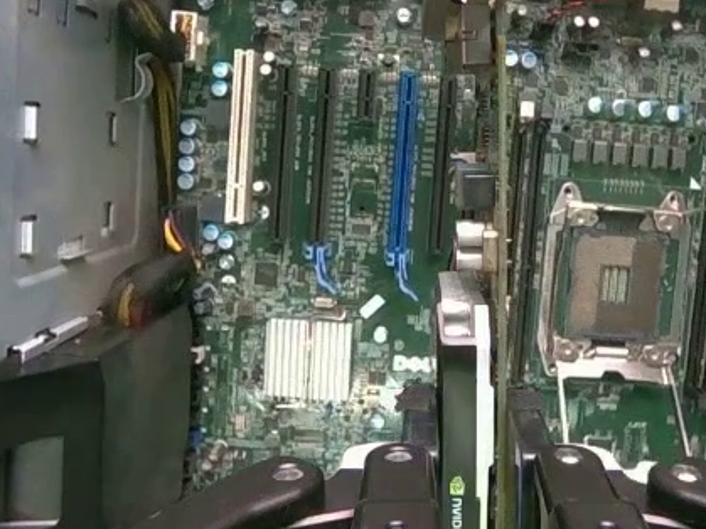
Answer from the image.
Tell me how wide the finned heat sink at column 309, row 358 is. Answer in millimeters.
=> 45mm
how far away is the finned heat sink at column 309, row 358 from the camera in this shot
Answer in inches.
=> 13.6in
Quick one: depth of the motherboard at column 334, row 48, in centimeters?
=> 34.1cm
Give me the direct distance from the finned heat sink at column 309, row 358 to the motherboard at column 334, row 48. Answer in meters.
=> 0.161m
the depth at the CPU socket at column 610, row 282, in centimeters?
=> 35.2cm
